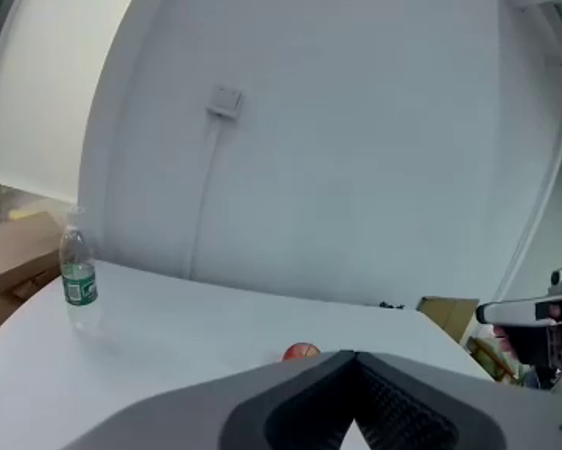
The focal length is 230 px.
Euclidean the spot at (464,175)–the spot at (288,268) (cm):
87
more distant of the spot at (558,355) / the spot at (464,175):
spot at (464,175)
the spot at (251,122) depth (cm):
66
